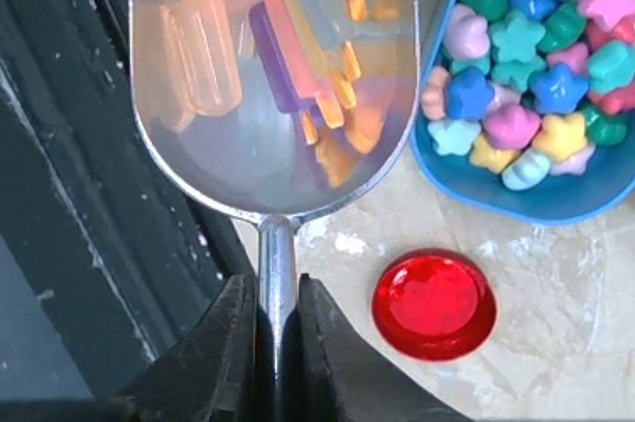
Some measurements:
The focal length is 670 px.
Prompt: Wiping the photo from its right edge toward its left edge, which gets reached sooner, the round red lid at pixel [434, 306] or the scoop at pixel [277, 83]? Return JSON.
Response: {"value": "the round red lid"}

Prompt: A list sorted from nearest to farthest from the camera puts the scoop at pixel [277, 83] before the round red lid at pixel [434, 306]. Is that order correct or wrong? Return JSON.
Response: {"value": "correct"}

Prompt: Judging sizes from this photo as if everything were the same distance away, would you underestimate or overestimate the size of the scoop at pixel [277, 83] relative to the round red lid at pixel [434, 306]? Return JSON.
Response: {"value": "overestimate"}

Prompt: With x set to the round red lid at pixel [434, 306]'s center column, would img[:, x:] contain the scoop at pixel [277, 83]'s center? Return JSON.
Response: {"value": "no"}

